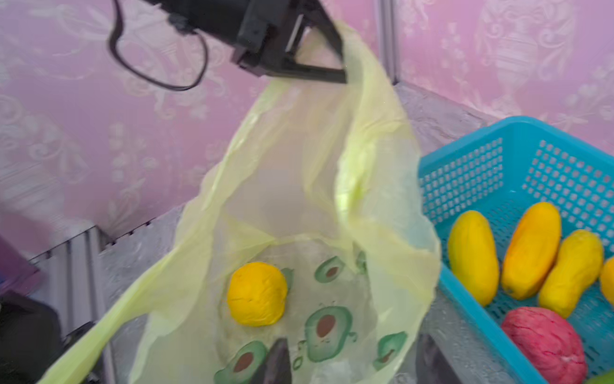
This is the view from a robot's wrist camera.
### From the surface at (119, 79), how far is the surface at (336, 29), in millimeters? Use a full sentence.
The estimated distance from the surface at (336, 29) to the surface at (119, 79) is 452 millimeters.

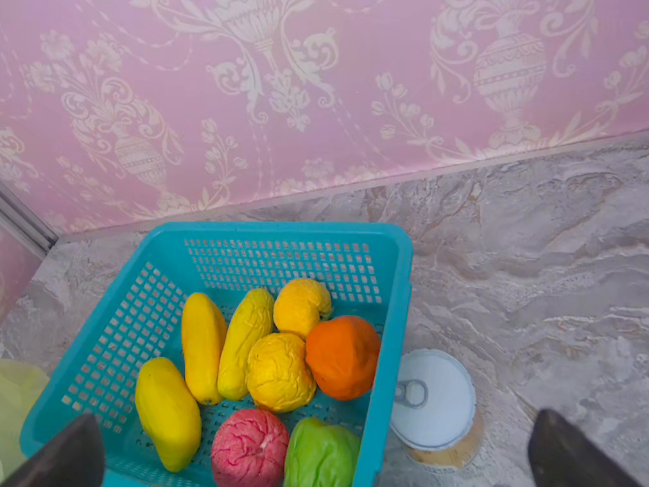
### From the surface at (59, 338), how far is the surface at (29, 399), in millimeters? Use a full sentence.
The estimated distance from the surface at (29, 399) to the surface at (59, 338) is 200 millimeters.

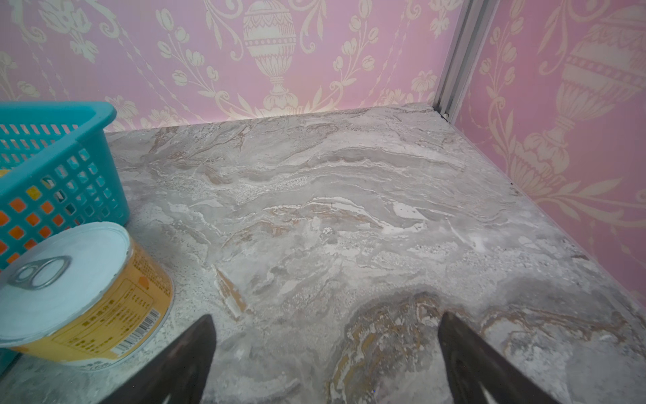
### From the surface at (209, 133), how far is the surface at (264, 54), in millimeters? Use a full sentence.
The estimated distance from the surface at (264, 54) to the surface at (209, 133) is 153 millimeters.

